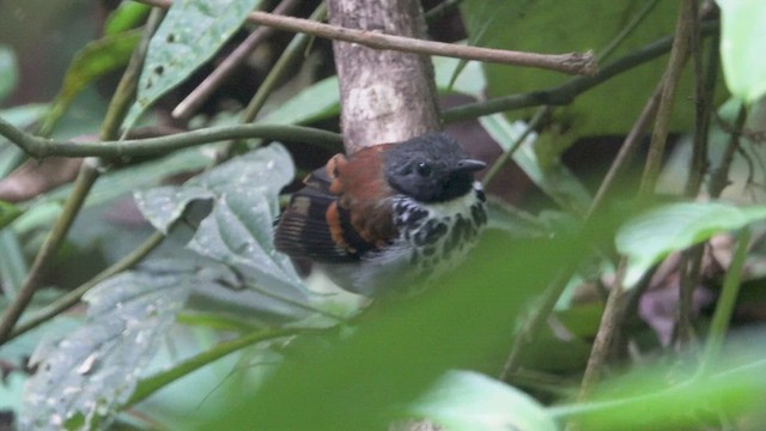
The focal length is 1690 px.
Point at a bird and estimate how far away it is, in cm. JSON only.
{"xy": [388, 214], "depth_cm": 73.1}
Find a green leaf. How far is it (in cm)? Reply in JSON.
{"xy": [236, 217], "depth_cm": 63.8}
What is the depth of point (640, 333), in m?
0.797
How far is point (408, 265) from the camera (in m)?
0.706
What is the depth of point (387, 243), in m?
0.720
